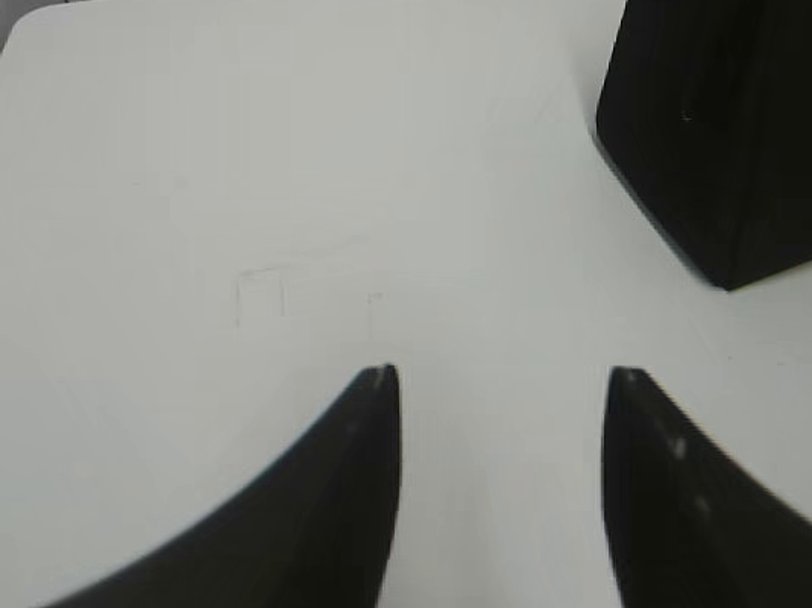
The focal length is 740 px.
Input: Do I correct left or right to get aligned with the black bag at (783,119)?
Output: Right
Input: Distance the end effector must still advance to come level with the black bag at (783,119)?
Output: 258 mm
